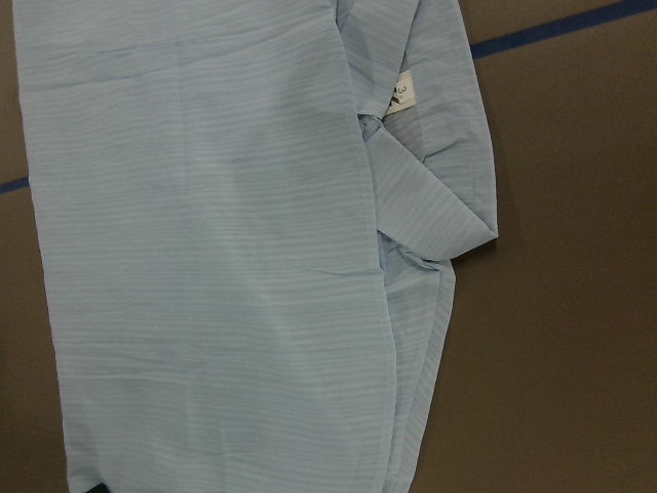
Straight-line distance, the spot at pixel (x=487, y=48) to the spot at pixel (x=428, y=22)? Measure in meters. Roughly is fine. about 0.04 m
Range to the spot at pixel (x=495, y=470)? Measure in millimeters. about 303 mm
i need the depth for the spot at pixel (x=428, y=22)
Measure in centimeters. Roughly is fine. about 32 cm
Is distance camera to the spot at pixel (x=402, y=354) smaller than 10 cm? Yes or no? no
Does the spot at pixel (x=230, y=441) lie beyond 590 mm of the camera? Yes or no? no
